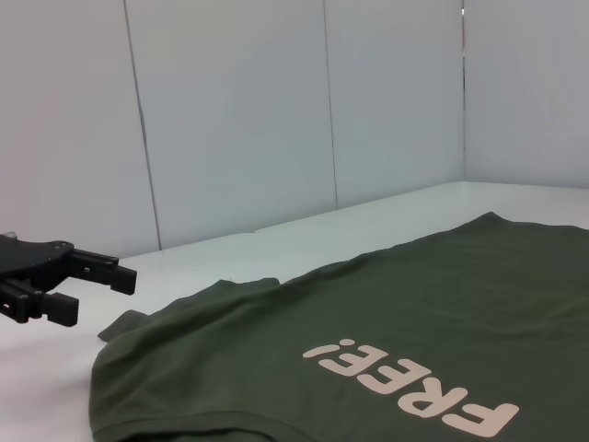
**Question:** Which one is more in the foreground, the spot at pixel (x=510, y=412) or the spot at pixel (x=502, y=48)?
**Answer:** The spot at pixel (x=510, y=412), it seems.

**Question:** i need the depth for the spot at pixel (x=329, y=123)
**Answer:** It's about 108.2 cm away.

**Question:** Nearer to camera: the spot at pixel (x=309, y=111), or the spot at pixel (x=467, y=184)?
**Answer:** Should be the spot at pixel (x=309, y=111).

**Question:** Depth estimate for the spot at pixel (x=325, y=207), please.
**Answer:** Maybe 110.6 cm.

